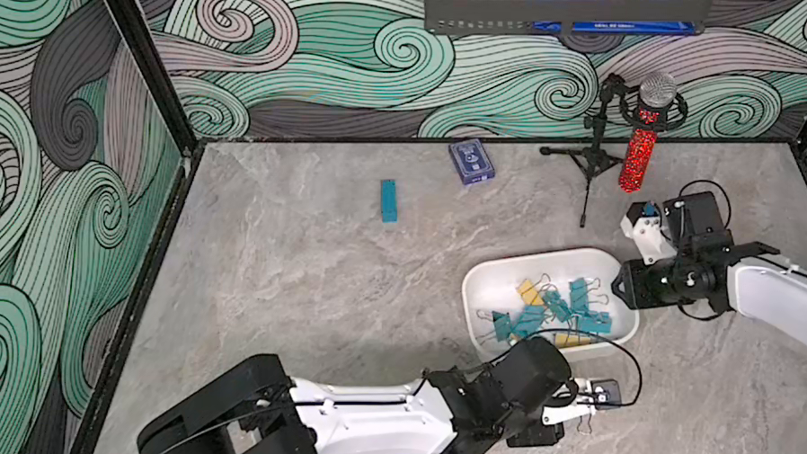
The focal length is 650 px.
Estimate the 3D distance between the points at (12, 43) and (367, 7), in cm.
49.2
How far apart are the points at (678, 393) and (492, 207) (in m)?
0.425
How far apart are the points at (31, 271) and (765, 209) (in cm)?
112.4
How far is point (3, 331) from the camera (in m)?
0.788
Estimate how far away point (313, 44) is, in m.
1.125
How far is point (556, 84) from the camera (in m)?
1.189
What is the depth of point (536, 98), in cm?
121.5
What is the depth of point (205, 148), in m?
1.239
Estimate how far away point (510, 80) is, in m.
1.186
